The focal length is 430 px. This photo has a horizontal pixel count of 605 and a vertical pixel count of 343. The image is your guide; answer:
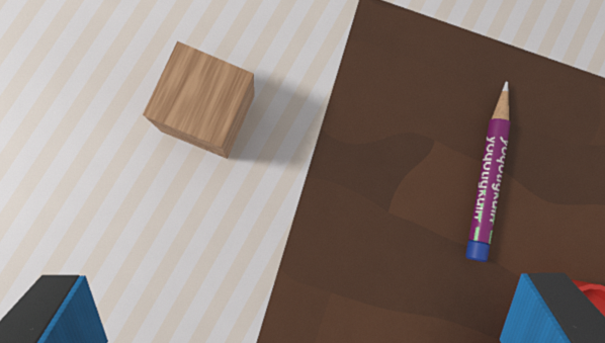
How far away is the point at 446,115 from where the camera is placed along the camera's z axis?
246 mm

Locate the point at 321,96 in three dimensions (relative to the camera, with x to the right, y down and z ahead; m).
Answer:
(0.010, -0.041, 0.240)

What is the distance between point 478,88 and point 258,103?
12.7 centimetres

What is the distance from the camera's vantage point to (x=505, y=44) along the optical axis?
25.4 cm

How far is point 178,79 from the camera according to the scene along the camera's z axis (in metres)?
0.20

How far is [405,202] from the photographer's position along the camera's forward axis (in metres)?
0.24

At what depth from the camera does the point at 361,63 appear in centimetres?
24.4

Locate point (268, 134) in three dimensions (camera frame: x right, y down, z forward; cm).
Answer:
(-1.8, -2.0, 23.4)

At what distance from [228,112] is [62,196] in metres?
0.10

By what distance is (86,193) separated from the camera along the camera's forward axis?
0.22 metres

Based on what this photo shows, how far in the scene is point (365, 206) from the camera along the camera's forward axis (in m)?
0.23

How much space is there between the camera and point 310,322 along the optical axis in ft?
0.74
